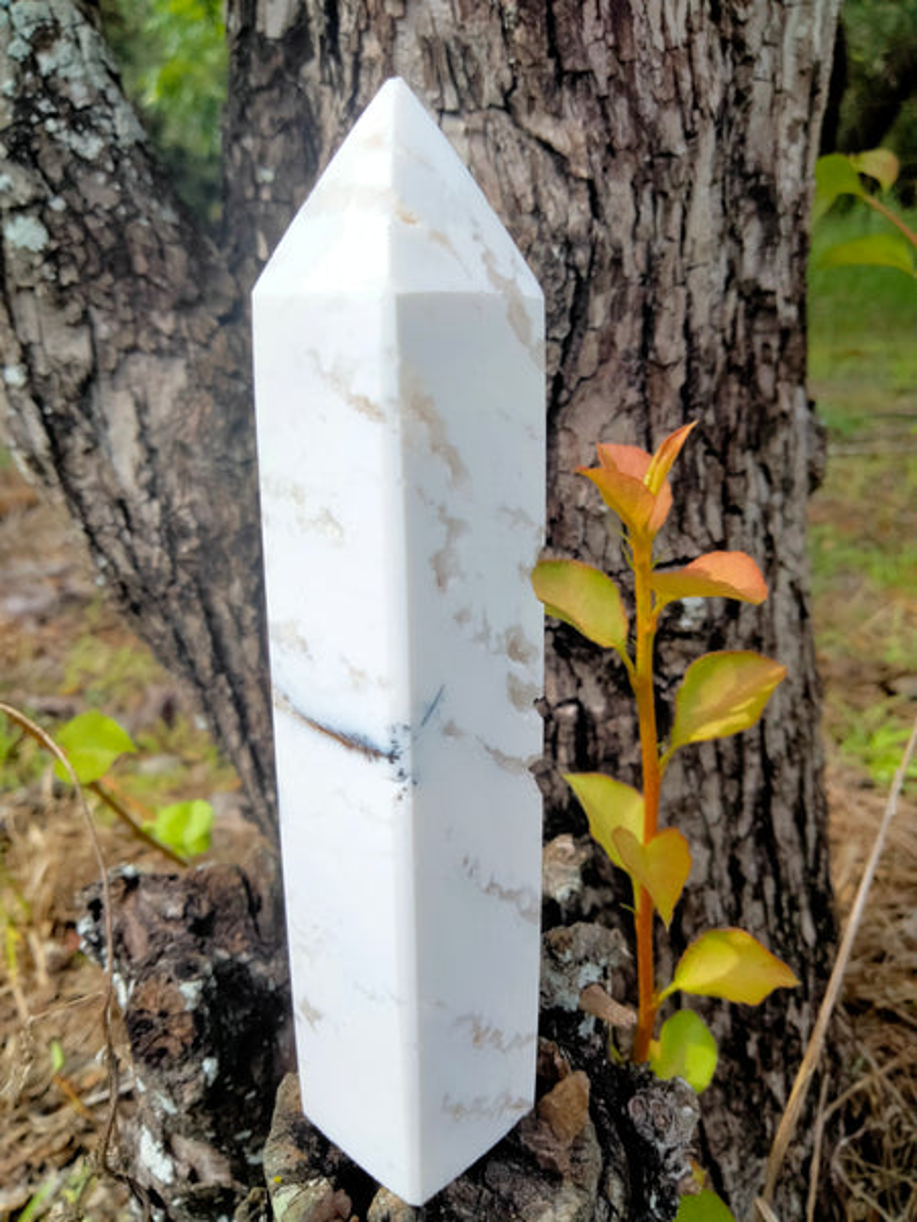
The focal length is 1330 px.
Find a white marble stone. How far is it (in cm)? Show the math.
Position in the image: (408, 642)
Opposite edges: (392, 80), (416, 1196)
Size in the image = √((416 - 392)² + (1196 - 80)²) = 1116 px
Actual size ≈ 21.3 cm
Depth = focal length · actual size / size in the image = 1330 · 21.3 / 1116 = 25.4 cm
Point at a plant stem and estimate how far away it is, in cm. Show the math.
Position in the image: (649, 787)
Opposite edges: (644, 542), (644, 1060)
Size in the image = 1060 - 542 = 518 px
Actual size ≈ 10.9 cm
Depth = focal length · actual size / size in the image = 1330 · 10.9 / 518 = 28.0 cm
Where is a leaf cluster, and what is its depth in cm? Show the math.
Position in the image: (697, 719)
Opposite edges: (636, 451), (697, 1086)
Size in the image = √((697 - 636)² + (1086 - 451)²) = 638 px
Actual size ≈ 13.5 cm
Depth = focal length · actual size / size in the image = 1330 · 13.5 / 638 = 28.1 cm
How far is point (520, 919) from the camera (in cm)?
27.8
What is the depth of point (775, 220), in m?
0.362
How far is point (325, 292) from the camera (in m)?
0.239
